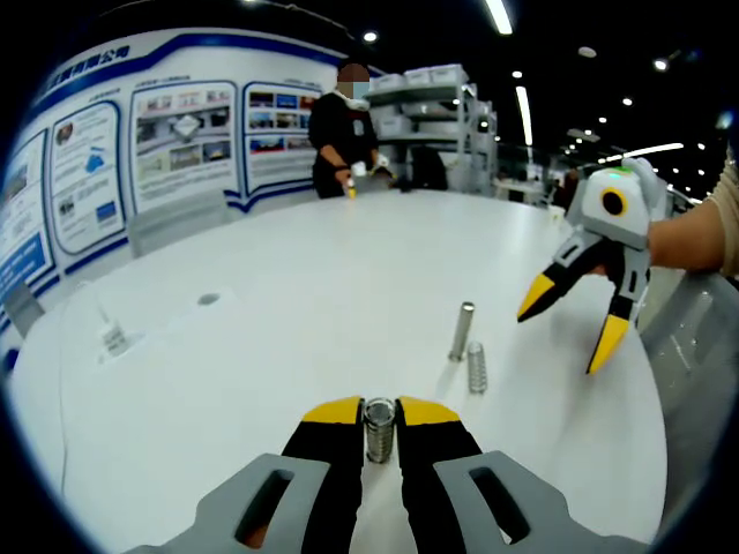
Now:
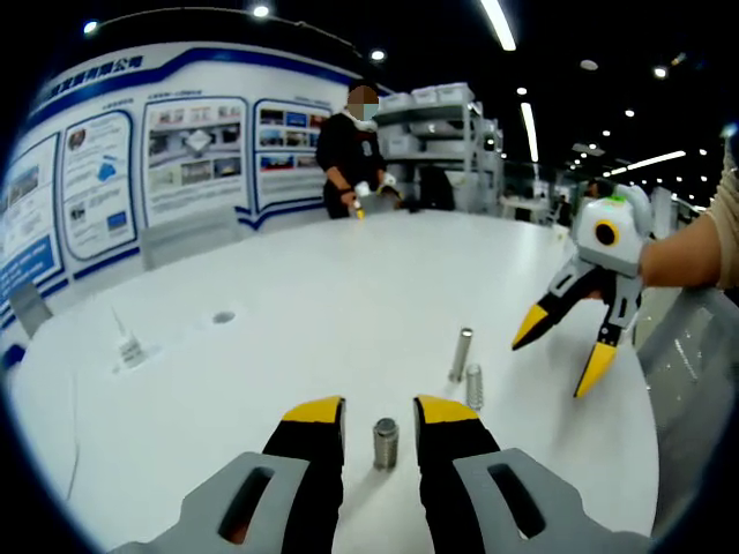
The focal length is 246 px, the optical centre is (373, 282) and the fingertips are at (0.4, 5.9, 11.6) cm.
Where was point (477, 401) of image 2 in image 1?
[480, 383]
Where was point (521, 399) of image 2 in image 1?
[526, 379]
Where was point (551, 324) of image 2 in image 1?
[557, 297]
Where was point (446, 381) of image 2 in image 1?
[446, 361]
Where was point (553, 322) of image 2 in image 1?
[559, 295]
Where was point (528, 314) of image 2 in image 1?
[534, 284]
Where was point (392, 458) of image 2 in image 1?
[387, 451]
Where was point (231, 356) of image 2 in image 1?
[217, 340]
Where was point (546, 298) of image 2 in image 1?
[552, 268]
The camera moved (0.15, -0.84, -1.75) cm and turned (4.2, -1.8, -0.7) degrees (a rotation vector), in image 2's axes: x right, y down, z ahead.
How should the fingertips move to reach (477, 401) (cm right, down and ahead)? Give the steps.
Match in image 1: (480, 383)
Lens distortion: too large to triangulate
Depth by eye ≈ 18.9 cm
Right of the camera ≈ 9.4 cm
Down from the camera ≈ 10.8 cm
Offset = (right, down, depth) - fingertips = (9.4, 10.8, 18.9) - (0.4, 5.9, 11.6) = (9.0, 4.9, 7.3) cm
Between the fingers? no
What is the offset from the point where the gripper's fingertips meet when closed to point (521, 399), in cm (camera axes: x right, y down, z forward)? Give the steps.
Match in image 1: (526, 379)
Lens distortion: too large to triangulate
Depth by eye ≈ 18.8 cm
Right of the camera ≈ 14.4 cm
Down from the camera ≈ 11.5 cm
Offset = (right, down, depth) - fingertips = (14.4, 11.5, 18.8) - (0.4, 5.9, 11.6) = (14.0, 5.6, 7.2) cm
Between the fingers? no
